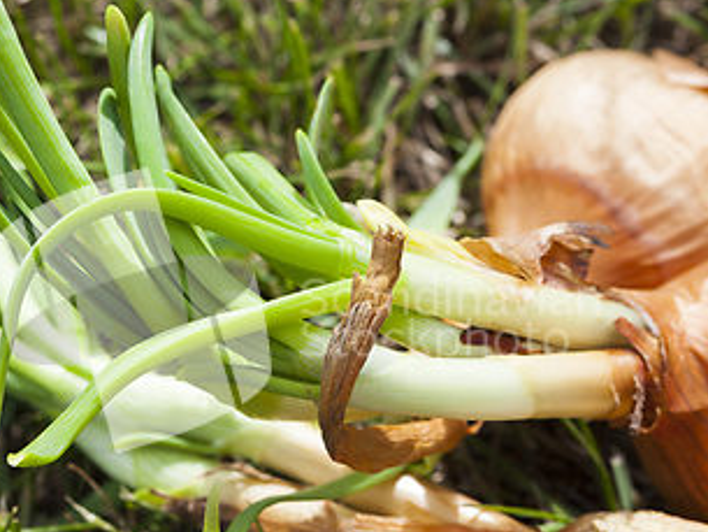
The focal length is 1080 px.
- depth to the green grass blade at (x=446, y=193): 10.8 inches.
- measured depth of the orange onion at (x=639, y=163): 9.7 inches.
- spatial distance the green grass blade at (x=446, y=193) to the orange onion at (x=639, y=163): 1.9 inches.
